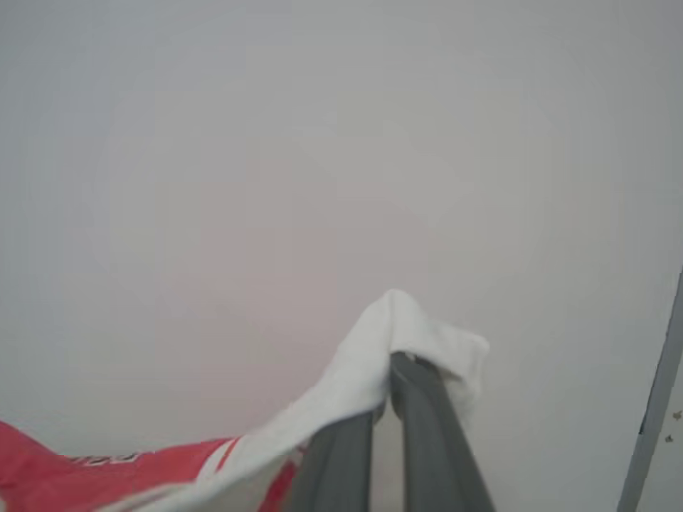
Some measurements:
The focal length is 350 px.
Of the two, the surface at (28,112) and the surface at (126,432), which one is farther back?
the surface at (126,432)

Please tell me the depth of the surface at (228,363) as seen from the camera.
roughly 41.4 cm

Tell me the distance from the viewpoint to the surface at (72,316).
roughly 43.3 cm

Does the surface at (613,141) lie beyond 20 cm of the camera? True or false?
true

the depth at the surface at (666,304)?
roughly 33.5 cm

